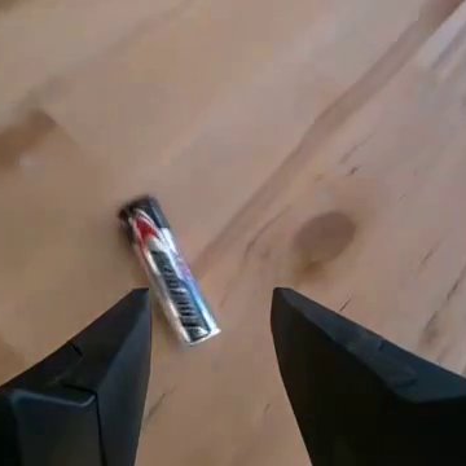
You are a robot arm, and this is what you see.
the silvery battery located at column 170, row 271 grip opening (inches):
0.5
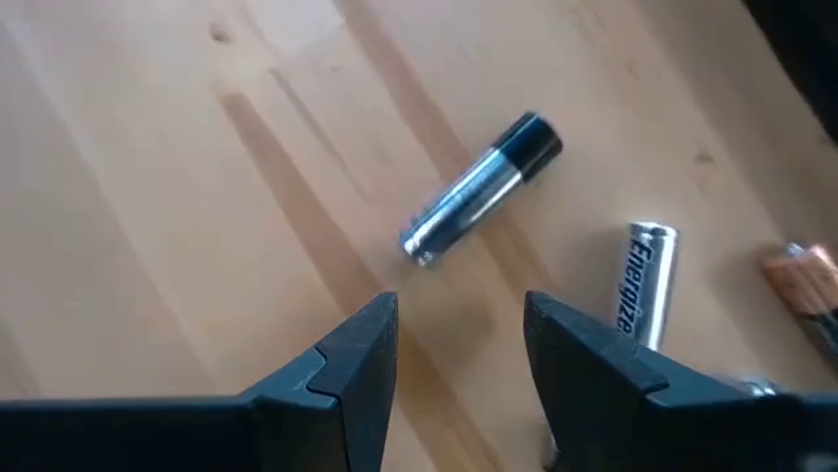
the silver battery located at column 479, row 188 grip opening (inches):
0.4
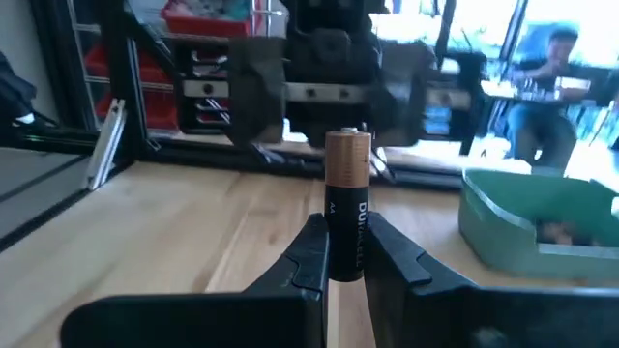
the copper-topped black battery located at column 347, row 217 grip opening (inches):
0.5
